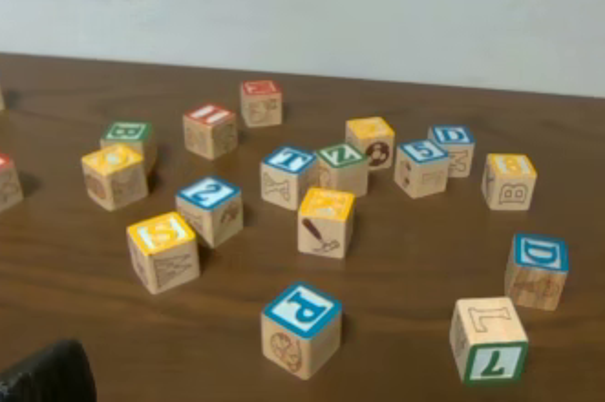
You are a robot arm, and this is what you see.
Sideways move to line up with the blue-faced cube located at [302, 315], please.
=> 4.1 centimeters left
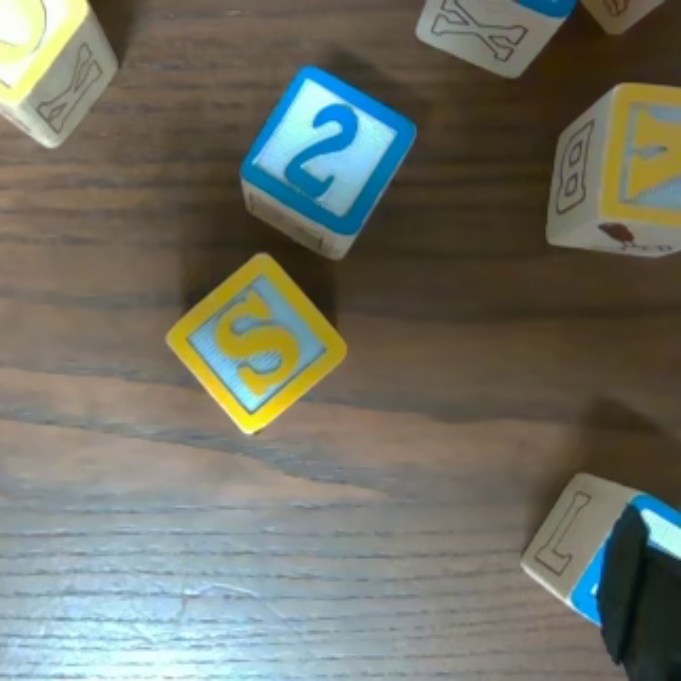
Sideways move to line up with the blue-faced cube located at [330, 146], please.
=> 1.9 centimeters right
